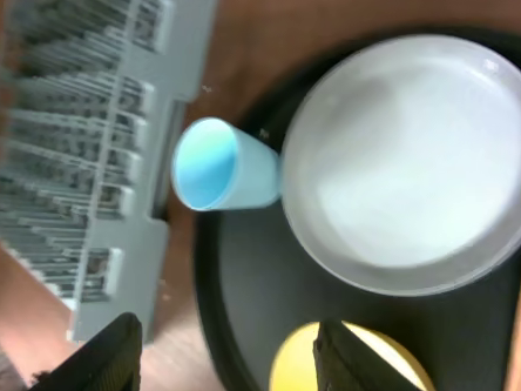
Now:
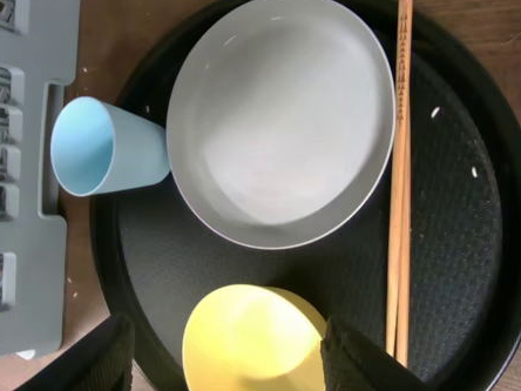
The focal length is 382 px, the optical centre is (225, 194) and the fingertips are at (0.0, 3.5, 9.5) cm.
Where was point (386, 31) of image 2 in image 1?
out of view
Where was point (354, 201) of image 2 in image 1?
[479, 258]
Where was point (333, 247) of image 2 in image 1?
[451, 303]
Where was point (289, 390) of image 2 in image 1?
out of view
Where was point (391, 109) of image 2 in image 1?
out of view
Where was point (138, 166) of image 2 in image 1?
[252, 188]
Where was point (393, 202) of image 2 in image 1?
out of view
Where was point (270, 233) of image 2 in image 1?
[377, 274]
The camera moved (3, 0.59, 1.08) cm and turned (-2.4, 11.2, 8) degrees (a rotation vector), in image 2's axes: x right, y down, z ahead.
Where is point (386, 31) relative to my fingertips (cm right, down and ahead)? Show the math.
Match in image 1: out of view, so can't triangulate
Depth by eye: about 24.8 cm
Right of the camera = (x - centre x) * depth / focal length = (386 - 225) * 24.8 / 382 = 10.5 cm
Down from the camera = (y - centre y) * depth / focal length = (31 - 194) * 24.8 / 382 = -10.6 cm
Offset = (right, down, depth) - fingertips = (10.5, -10.6, 24.8) - (0.0, 3.5, 9.5) = (10.5, -14.1, 15.3) cm
Is that point where the fingertips would close? no
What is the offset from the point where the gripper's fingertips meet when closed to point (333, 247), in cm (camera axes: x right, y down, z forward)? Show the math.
Match in image 1: (451, 303)
Lens distortion: small
Corrected for the turn = (451, 303) rotated by (2.4, -11.2, -8) degrees = (369, 253)
Shift in x = 369 - 333 = 36 px
Pixels from centre = 369 - 225 = 144 px
Depth = (focal length * move right - pixels from centre * move ahead) / shift = (382 * 3 - 144 * 1.08) / 36 = (1146 - 155.52) / 36 = 990.48 / 36 = 27.5 cm
Right of the camera = (x - centre x) * depth / focal length = (333 - 225) * 27.5 / 382 = 7.8 cm
Down from the camera = (y - centre y) * depth / focal length = (247 - 194) * 27.5 / 382 = 3.8 cm
Offset = (right, down, depth) - fingertips = (7.8, 3.8, 27.5) - (0.0, 3.5, 9.5) = (7.8, 0.3, 18.0) cm
Is that point where the fingertips would close? no
